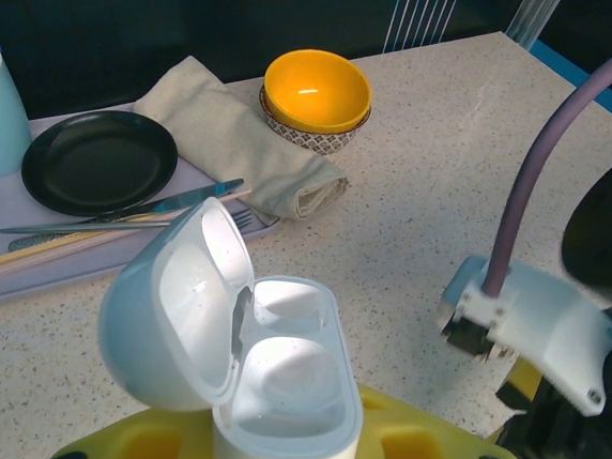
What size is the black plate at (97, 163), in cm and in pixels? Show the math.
Actual size ≈ 15.0 cm
Opposite edges: (23, 183), (174, 140)
Apparent size = √((174 − 23)² + (183 − 140)²) = 157 px
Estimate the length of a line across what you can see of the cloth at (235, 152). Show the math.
Actual size ≈ 8.2 cm
Opposite edges: (214, 179), (262, 119)
Apparent size = √((262 − 214)² + (179 − 119)²) = 77 px
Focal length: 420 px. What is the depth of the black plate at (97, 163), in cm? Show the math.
Depth = focal length × actual size / apparent size = 420 × 15.0 / 157 = 40.1 cm
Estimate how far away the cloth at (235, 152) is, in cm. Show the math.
Depth = focal length × actual size / apparent size = 420 × 8.2 / 77 = 44.7 cm
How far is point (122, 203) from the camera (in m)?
0.40
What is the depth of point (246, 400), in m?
0.07
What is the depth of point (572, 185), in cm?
48.7
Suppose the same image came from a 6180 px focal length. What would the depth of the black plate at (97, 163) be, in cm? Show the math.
Depth = focal length × actual size / apparent size = 6180 × 15.0 / 157 = 590.4 cm
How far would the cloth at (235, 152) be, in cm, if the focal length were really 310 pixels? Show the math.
Depth = focal length × actual size / apparent size = 310 × 8.2 / 77 = 33.0 cm
